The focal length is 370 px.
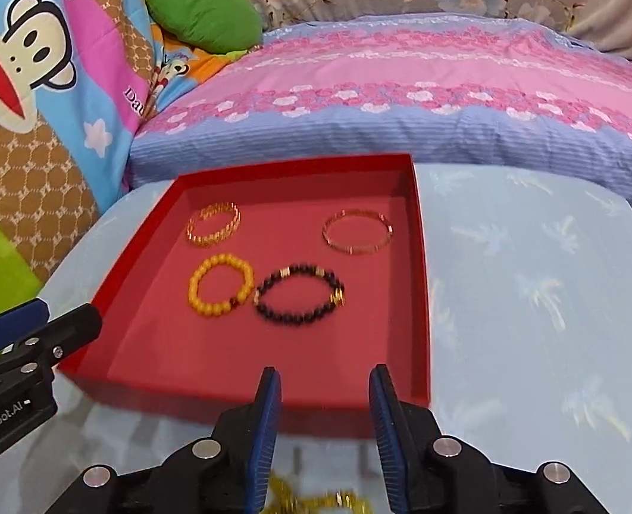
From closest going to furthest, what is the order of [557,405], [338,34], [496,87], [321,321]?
[557,405], [321,321], [496,87], [338,34]

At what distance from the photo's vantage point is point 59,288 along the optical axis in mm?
349

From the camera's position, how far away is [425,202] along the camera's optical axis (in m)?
0.34

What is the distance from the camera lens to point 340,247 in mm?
307

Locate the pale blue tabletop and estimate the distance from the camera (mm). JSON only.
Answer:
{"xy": [559, 317], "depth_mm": 219}

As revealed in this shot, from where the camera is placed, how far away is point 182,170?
0.52m

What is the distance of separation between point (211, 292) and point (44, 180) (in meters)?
0.30

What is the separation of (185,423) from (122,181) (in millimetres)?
464

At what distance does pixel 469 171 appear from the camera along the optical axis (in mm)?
367

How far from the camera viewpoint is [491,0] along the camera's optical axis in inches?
32.29

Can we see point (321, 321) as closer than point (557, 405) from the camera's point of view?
No

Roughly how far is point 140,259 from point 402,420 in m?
0.28

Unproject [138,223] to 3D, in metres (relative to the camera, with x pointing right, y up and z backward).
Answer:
(-0.216, 0.045, -0.412)

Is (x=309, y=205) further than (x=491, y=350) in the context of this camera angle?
Yes

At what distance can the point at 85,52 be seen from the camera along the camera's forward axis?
439 millimetres

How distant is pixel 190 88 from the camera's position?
682mm

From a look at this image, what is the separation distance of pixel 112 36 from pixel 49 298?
0.46m

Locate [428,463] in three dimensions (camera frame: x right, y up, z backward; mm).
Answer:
(24, -44, -68)
